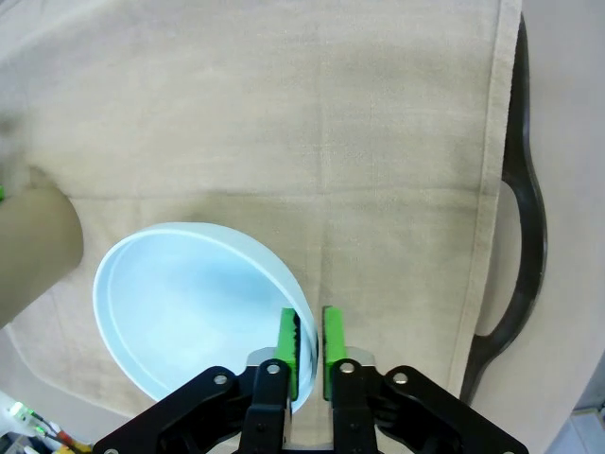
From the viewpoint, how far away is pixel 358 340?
0.19 meters

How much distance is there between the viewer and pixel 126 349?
0.16 meters

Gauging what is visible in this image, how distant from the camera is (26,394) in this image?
1.092 feet

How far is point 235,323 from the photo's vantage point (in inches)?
6.75

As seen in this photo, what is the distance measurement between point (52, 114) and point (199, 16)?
12.2cm

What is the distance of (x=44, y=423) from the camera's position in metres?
0.57

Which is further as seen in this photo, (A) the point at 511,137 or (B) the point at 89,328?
(B) the point at 89,328

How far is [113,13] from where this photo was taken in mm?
142

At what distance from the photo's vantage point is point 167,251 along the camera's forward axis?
0.506 feet

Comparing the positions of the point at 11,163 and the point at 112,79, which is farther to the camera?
the point at 11,163

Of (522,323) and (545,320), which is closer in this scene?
(522,323)

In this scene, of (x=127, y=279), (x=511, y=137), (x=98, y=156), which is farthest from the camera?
(x=98, y=156)

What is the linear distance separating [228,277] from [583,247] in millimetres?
202

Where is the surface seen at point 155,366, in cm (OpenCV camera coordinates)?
(-8.3, 7.3, 17.0)

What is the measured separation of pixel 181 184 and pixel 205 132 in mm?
31

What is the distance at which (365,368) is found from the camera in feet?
0.35

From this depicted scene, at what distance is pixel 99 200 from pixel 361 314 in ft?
0.56

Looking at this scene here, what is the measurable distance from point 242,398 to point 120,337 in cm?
10.6

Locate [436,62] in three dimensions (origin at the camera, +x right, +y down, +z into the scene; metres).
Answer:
(0.061, -0.079, 0.136)

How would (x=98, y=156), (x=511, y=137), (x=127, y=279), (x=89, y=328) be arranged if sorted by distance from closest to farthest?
(x=511, y=137) → (x=127, y=279) → (x=98, y=156) → (x=89, y=328)

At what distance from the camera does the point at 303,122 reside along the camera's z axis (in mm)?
154

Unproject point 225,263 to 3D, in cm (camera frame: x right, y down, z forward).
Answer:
(-3.7, 1.3, 15.8)

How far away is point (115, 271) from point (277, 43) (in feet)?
0.44
